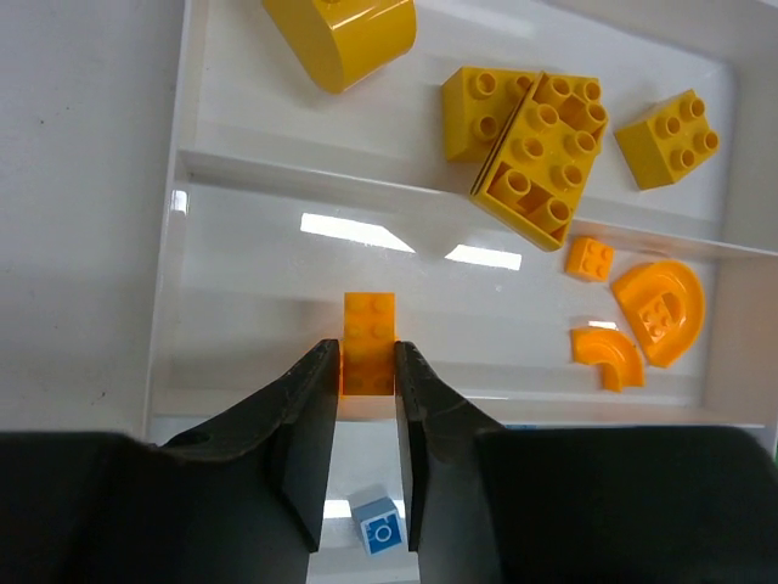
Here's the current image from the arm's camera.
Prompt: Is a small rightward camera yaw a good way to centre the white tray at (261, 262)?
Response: no

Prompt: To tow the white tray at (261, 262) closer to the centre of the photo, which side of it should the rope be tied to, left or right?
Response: right

